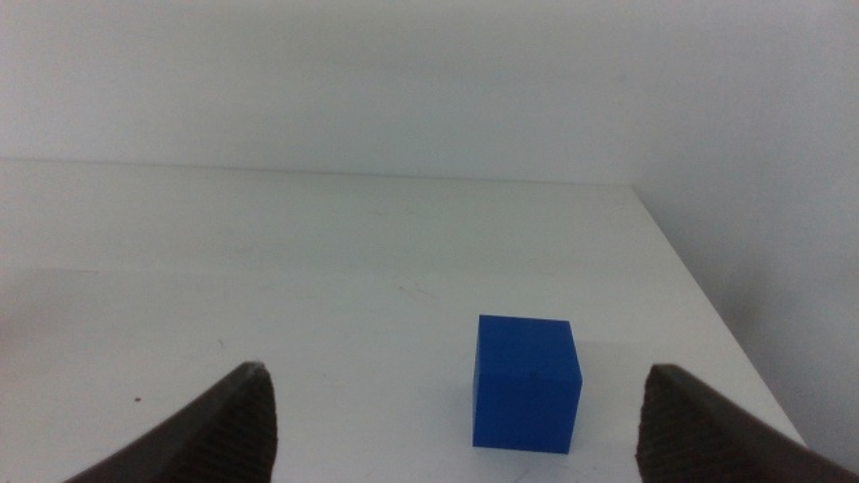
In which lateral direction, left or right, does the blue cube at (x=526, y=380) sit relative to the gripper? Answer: Right
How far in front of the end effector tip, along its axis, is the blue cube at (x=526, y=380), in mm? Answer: 147 millimeters
